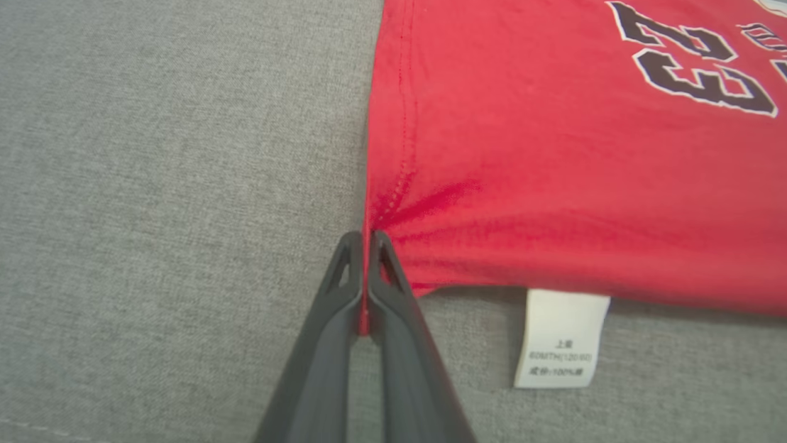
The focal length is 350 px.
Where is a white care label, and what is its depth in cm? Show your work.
Position in the image: (560, 336)
Edges: (555, 388), (569, 292)
Size in pixels = √((569 - 555)² + (388 - 292)²) = 97 px
Real size ≈ 3.1 cm
Depth = focal length × real size / size in pixels = 350 × 3.1 / 97 = 11.2 cm
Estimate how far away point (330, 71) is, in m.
0.16
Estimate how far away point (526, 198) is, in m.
0.13
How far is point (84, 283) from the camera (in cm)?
10.7
